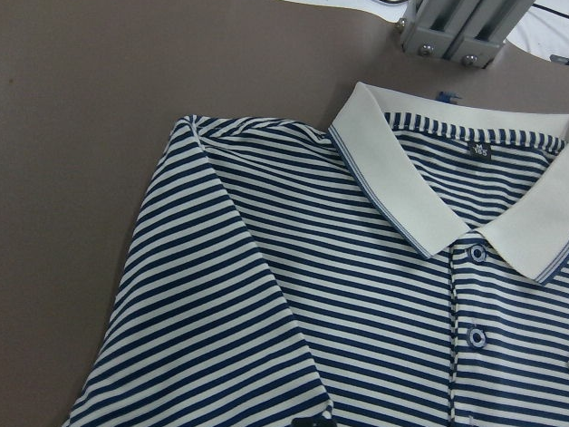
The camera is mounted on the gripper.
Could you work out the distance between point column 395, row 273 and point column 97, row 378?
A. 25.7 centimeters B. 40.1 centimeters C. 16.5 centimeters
C. 16.5 centimeters
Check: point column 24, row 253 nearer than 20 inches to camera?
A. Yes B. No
A. Yes
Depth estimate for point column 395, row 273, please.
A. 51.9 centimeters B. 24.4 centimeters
B. 24.4 centimeters
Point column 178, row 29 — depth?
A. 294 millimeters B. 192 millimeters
A. 294 millimeters
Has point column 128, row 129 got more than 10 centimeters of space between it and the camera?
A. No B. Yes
B. Yes
